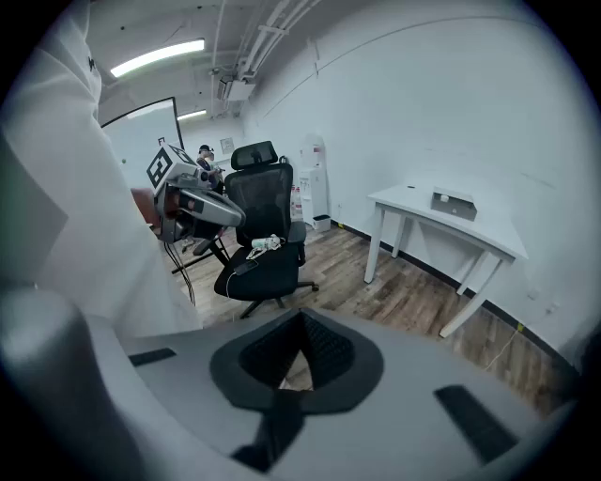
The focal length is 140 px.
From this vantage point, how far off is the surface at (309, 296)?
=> 1124 millimetres
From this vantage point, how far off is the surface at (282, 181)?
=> 918 millimetres
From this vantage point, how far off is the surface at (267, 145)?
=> 845 millimetres
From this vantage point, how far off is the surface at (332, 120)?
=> 1336 millimetres
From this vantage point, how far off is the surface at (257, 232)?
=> 1006 millimetres
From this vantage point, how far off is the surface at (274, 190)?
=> 930 millimetres
